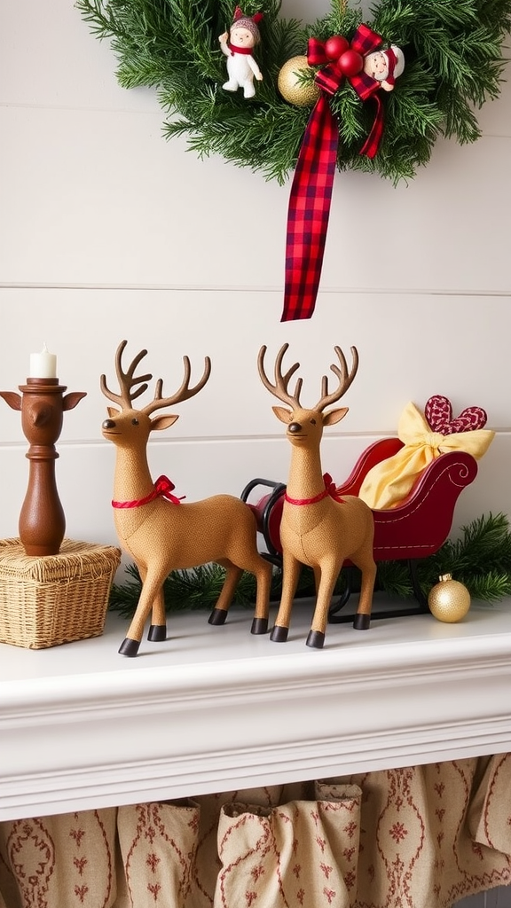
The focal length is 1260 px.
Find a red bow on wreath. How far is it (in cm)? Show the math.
Position in the image: (325, 166)
Edges: (289, 318), (363, 25)
Size in the image = √((363 - 289)² + (318 - 25)²) = 302 px
True size ≈ 33.4 cm
Depth = focal length · true size / size in the image = 1260 · 33.4 / 302 = 139.4 cm
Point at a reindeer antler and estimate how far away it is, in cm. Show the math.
Position in the image: (157, 399)
Edges: (100, 383), (205, 383)
Size in the image = 205 - 100 = 105 px
True size ≈ 10.6 cm
Depth = focal length · true size / size in the image = 1260 · 10.6 / 105 = 127.2 cm
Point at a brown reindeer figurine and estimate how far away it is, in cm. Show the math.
Position in the image: (169, 518)
Edges: (117, 348), (213, 624)
Size in the image = √((213 - 117)² + (624 - 348)²) = 292 px
True size ≈ 29.3 cm
Depth = focal length · true size / size in the image = 1260 · 29.3 / 292 = 126.4 cm
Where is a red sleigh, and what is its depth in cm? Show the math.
Position in the image: (390, 525)
Edges: (263, 536), (472, 481)
Size in the image = √((472 - 263)² + (536 - 481)²) = 216 px
True size ≈ 23.7 cm
Depth = focal length · true size / size in the image = 1260 · 23.7 / 216 = 138.2 cm
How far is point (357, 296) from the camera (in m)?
1.479
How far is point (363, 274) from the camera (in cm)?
147.9
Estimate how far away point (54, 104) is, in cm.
137.9
